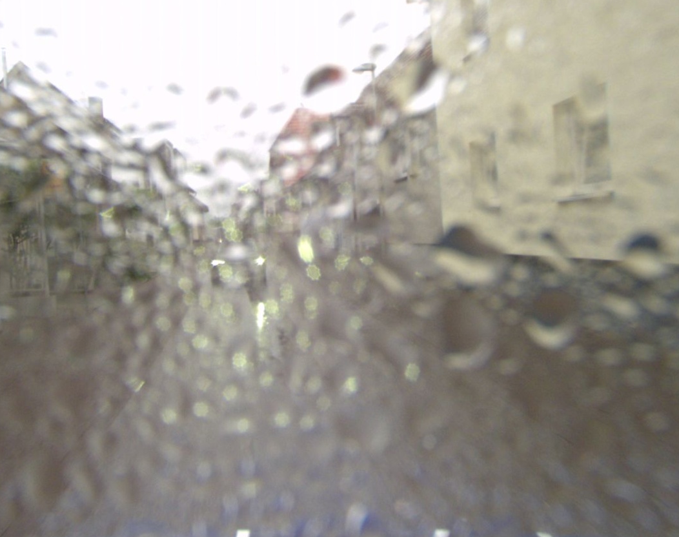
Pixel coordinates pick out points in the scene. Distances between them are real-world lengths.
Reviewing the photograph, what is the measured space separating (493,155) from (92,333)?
7.83m

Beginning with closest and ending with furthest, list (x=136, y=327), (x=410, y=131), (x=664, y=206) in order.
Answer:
1. (x=664, y=206)
2. (x=136, y=327)
3. (x=410, y=131)

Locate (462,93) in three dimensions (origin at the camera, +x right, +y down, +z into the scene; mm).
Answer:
(2181, -3265, 11270)

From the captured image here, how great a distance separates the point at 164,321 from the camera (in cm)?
1095

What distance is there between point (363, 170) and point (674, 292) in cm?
1560

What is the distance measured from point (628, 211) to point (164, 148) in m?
43.9

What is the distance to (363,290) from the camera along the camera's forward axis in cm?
1533

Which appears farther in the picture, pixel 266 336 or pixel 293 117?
pixel 293 117

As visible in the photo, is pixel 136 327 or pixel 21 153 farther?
pixel 136 327

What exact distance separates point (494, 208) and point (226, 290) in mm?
8717

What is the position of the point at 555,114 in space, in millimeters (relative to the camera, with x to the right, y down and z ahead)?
(2733, -2025, 8148)

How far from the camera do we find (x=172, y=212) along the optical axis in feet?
142

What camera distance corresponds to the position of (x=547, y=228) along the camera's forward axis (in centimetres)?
856

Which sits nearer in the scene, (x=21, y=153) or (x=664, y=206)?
(x=664, y=206)

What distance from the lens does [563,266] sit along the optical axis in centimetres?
825

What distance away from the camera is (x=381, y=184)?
17.9 metres

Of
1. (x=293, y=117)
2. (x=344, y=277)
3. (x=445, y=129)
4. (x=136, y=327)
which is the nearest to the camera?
(x=136, y=327)

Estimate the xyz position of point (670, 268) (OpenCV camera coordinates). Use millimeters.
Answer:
(3119, -19, 6307)

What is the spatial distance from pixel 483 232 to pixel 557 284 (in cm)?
229

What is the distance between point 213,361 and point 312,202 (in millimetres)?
25589

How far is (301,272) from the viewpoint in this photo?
23348 millimetres

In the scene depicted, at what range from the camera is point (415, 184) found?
1623 centimetres

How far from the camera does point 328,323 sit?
416 inches
